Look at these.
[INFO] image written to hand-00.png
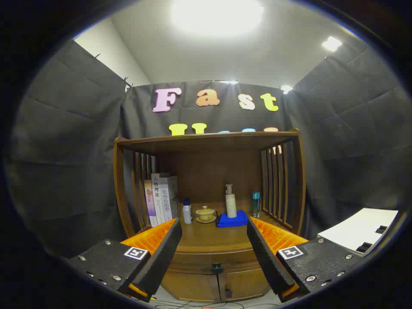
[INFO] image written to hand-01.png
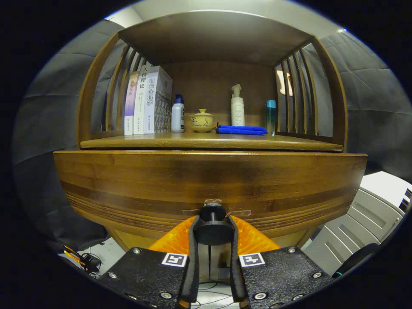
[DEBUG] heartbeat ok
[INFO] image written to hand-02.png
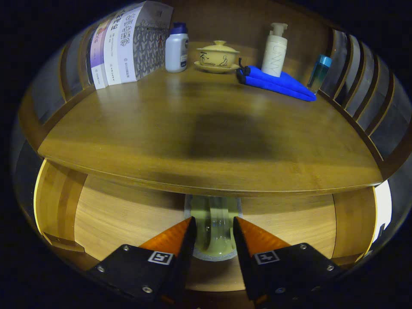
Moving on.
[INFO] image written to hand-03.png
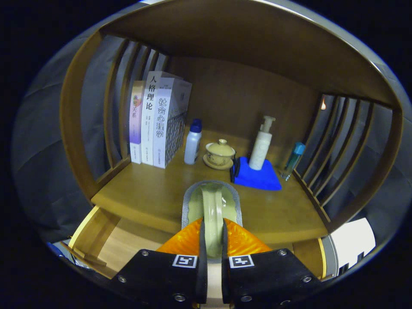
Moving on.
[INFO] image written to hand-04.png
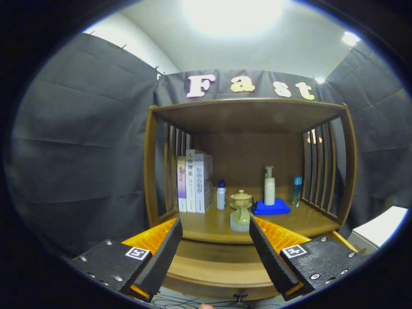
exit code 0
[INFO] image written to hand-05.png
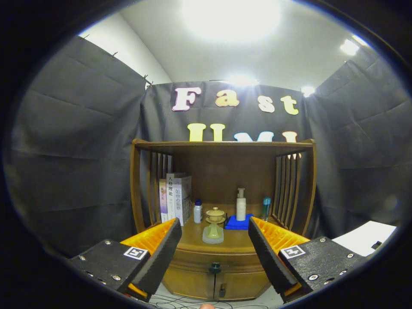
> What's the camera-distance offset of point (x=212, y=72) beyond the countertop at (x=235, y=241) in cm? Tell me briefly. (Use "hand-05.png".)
Just about 210.4 cm.
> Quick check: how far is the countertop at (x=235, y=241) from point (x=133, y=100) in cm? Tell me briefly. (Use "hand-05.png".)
About 144.4 cm apart.
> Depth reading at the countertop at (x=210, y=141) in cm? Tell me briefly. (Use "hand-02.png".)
I'd say 10.4 cm.
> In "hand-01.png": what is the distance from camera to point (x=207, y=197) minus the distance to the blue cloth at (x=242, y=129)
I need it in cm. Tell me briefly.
Roughly -22.1 cm.
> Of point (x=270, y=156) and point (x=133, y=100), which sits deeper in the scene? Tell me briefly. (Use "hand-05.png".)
The farther one is point (x=133, y=100).
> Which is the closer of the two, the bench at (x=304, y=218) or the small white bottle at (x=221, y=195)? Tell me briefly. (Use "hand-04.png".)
Pretty sure it's the bench.
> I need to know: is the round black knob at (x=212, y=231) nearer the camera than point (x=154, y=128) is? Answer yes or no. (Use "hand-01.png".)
Yes.
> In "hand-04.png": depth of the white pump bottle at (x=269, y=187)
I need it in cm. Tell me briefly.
It's 49.0 cm away.
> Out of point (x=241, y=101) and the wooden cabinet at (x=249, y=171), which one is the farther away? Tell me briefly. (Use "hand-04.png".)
The wooden cabinet at (x=249, y=171) is further away.
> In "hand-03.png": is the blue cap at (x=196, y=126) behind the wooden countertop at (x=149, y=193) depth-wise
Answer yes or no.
Yes.
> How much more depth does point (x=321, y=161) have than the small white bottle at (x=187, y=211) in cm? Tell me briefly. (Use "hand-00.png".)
It's 33.6 cm deeper.
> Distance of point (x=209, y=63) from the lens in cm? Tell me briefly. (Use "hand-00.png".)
The depth is 223.8 cm.
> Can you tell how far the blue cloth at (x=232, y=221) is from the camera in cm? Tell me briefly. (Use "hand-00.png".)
The blue cloth at (x=232, y=221) sits about 50.2 cm away.
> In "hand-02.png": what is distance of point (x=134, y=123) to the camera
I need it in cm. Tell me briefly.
It's roughly 11.4 cm from the lens.
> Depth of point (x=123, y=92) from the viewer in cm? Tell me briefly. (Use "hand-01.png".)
The depth is 31.8 cm.
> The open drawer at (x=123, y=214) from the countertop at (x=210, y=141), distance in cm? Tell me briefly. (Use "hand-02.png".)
They're about 17.6 cm apart.
